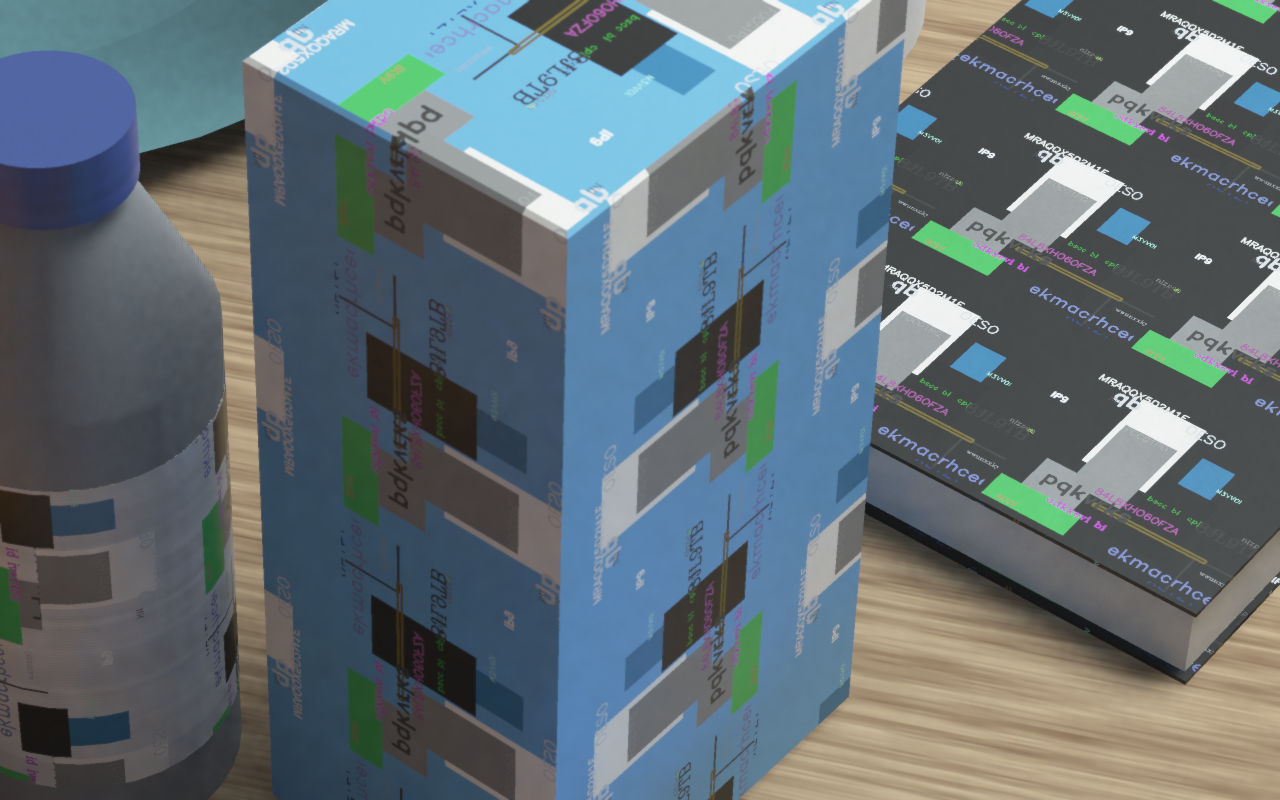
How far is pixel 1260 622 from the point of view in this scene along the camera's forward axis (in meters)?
0.86

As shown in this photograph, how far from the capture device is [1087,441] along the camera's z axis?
869 mm

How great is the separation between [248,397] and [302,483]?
142mm

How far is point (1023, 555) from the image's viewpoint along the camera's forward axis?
2.823 feet

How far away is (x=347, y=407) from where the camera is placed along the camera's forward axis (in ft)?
2.43

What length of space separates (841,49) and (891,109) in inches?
1.07

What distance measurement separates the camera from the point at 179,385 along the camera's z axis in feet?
2.46

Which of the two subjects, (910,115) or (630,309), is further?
(910,115)

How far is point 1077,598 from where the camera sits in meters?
0.86

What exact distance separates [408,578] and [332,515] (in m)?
0.02

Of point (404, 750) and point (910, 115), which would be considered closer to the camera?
point (404, 750)

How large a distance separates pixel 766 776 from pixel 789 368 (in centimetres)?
10.2

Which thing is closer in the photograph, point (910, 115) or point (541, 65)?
point (541, 65)

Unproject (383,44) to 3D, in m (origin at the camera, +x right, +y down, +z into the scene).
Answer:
(-0.040, -0.055, 0.709)

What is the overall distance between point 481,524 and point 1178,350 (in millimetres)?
206

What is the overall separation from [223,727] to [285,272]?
118 millimetres

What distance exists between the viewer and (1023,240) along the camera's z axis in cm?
91.2

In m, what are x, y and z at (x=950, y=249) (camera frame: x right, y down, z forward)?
(0.062, -0.030, 0.909)

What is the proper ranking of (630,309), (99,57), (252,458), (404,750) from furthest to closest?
(99,57)
(252,458)
(404,750)
(630,309)

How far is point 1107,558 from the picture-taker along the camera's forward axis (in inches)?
33.30

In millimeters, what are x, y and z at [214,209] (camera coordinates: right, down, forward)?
(-88, -39, 941)

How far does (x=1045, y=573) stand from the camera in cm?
85.9

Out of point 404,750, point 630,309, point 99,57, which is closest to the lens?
point 630,309
